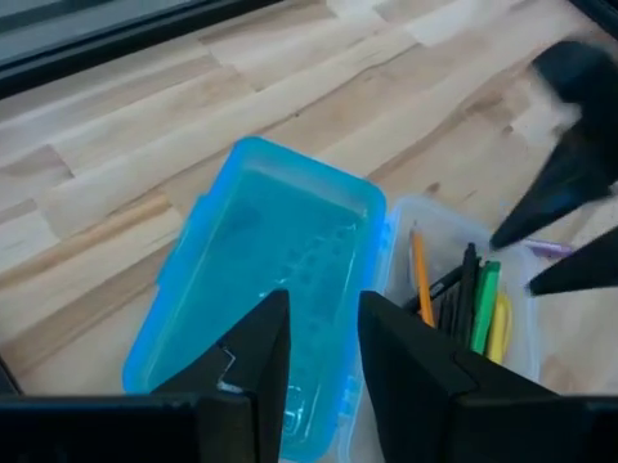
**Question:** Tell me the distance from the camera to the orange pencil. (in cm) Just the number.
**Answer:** 35.1

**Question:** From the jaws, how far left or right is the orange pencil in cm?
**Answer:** right by 9.8

